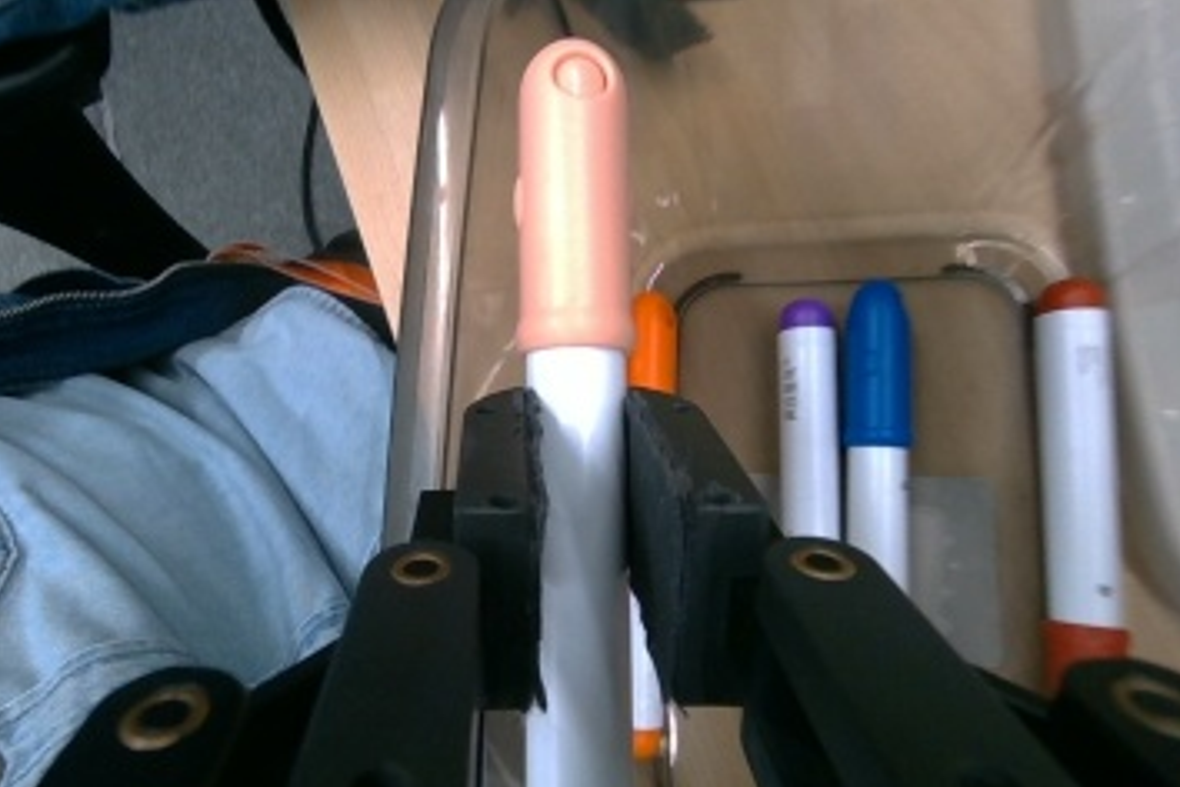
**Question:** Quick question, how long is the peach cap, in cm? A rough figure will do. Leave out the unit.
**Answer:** 4

